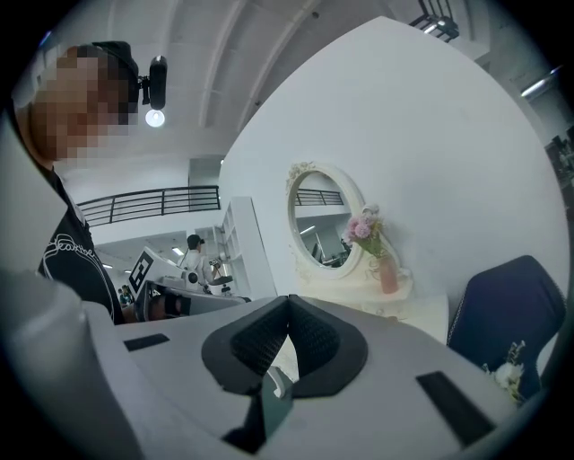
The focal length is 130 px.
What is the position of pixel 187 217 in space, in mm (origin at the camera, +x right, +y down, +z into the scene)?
(-2502, -288, 2965)

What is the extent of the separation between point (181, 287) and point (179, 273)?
0.03 meters

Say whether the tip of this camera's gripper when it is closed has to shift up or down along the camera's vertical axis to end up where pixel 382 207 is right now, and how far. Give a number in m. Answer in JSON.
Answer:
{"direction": "up", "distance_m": 0.140}

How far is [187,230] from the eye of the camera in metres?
2.87

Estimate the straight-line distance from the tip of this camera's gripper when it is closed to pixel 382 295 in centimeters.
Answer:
48.1

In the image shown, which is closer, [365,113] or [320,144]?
[365,113]

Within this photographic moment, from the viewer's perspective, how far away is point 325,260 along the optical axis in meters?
0.77

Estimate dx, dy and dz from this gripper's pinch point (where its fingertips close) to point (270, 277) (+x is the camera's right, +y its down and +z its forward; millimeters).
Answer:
(-167, 442, 1245)

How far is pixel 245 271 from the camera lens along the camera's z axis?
4.172 feet

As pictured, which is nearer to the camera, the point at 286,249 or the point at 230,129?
the point at 286,249

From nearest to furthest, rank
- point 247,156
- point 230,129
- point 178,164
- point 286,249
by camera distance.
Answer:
point 286,249 → point 247,156 → point 178,164 → point 230,129

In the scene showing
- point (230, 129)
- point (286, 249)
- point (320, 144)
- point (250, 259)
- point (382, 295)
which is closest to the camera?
point (382, 295)

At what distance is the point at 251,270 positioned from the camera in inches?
50.57

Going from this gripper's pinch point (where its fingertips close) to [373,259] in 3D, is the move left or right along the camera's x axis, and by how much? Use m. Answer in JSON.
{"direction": "right", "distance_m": 0.358}

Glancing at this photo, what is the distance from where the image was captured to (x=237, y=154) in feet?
6.16

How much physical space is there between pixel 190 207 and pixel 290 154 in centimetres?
351.6

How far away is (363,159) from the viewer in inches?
19.95

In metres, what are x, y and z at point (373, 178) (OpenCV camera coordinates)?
(0.361, -0.213, 0.491)

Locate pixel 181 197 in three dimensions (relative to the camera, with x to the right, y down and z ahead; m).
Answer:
(-2.922, -0.889, 3.146)

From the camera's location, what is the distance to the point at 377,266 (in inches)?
18.69

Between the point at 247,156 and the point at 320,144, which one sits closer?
the point at 320,144

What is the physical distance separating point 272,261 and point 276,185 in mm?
723

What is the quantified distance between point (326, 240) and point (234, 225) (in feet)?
3.26

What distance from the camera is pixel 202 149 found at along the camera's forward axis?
3.93 metres

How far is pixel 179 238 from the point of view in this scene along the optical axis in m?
3.09

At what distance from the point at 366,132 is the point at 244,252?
4.334ft

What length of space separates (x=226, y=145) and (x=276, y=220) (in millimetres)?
4959
